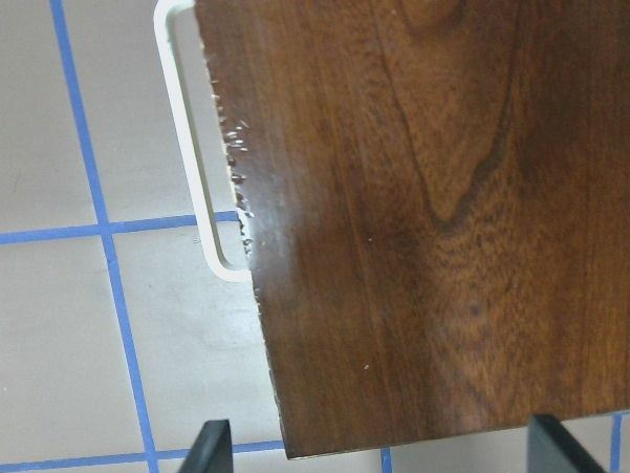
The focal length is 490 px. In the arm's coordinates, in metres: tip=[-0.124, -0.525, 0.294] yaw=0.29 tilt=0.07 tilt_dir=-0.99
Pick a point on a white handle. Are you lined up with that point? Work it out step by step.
White handle: at (185, 138)
Where the gripper would land: (360, 333)
Offset right in the picture ≈ -0.098 m
Offset up in the picture ≈ 0.102 m
Picture right, in the arm's axes = (cos(yaw), sin(yaw)) = (cos(0.29), sin(0.29)) = (0.958, 0.286)
Picture up, in the arm's axes = (-sin(yaw), cos(yaw)) = (-0.286, 0.958)
Move = offset right × picture right + offset up × picture up = -0.098 × (0.958, 0.286) + 0.102 × (-0.286, 0.958) = (-0.123, 0.070) m
Target = tip + move = (-0.124, -0.525) + (-0.123, 0.070) = (-0.247, -0.455) m
Length of the move = √((-0.123)² + 0.070²) = 0.142 m
Lined up (within 0.02 m)? 0.142 ≥ 0.02, so no
